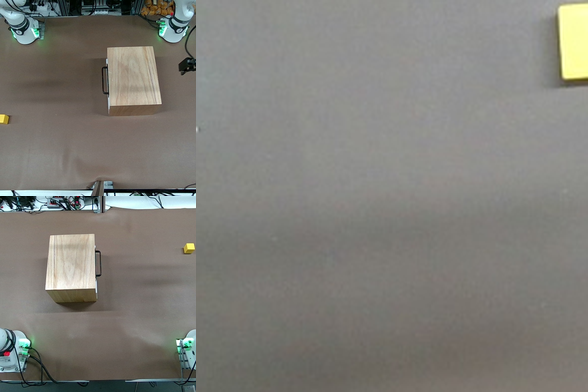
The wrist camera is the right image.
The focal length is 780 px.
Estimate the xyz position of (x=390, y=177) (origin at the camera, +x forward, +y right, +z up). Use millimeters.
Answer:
(637, 1, 14)

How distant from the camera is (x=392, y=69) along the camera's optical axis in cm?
62.3

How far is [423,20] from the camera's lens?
0.61 meters

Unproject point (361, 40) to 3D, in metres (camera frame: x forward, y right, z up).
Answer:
(0.626, -0.019, 0.116)

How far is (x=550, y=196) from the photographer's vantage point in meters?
0.61

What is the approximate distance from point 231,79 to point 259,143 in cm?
5.2

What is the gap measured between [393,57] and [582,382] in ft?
0.99

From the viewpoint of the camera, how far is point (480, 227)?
2.050 feet

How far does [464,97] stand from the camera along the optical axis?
61.2 cm

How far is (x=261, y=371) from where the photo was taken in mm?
694

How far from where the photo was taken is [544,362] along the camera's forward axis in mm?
629

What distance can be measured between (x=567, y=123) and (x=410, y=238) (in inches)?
6.14

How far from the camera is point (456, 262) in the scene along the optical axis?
0.63 m

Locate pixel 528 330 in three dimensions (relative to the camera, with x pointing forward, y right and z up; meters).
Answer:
(0.628, 0.111, -0.110)

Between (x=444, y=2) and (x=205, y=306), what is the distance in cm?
32.0

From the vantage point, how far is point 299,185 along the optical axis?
0.66 m
